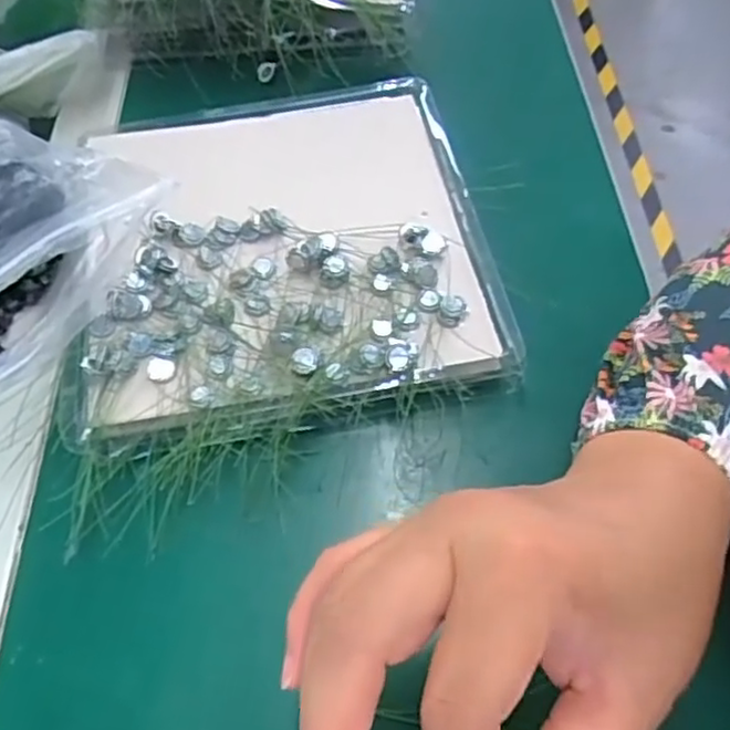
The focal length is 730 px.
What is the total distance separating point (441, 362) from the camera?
0.332 meters

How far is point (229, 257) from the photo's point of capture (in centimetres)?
36.9

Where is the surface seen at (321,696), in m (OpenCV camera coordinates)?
(-0.010, 0.076, 0.168)

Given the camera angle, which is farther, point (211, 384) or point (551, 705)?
point (211, 384)

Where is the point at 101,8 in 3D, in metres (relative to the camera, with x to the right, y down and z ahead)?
(-0.171, -0.231, 0.471)

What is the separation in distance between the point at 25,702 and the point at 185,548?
0.267 feet

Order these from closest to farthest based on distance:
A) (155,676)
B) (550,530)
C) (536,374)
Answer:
1. (550,530)
2. (155,676)
3. (536,374)

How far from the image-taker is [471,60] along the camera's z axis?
0.602m

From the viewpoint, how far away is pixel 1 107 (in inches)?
18.02

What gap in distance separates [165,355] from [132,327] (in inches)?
1.02

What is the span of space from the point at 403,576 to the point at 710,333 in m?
0.176

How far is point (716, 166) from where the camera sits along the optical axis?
1.655 meters

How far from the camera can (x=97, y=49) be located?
45.4cm

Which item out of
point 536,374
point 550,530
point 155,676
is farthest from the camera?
point 536,374

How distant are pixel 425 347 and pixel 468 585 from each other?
6.92 inches

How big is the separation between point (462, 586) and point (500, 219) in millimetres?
256

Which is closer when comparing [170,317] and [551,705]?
[551,705]

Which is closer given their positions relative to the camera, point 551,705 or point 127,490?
point 551,705

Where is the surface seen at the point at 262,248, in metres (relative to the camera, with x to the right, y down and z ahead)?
(-0.052, -0.060, 0.373)

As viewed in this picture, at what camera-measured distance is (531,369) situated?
356 mm

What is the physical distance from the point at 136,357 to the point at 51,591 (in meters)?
0.106

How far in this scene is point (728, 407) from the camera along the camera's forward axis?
23.9cm

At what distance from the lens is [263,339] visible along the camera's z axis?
0.336m
